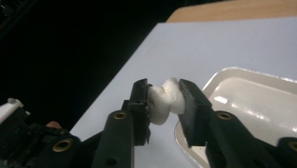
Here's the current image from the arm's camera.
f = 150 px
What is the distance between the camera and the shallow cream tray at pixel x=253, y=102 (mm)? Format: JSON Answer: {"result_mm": 210}
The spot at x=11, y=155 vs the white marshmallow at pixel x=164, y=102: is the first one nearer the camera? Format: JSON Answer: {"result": false}
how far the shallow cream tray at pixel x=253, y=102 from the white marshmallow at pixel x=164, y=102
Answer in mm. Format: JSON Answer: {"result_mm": 180}
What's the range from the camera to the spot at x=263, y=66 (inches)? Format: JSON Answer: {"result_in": 9.0}
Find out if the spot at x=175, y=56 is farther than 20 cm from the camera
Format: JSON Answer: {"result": true}
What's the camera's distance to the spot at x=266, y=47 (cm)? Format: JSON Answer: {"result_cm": 24.4}
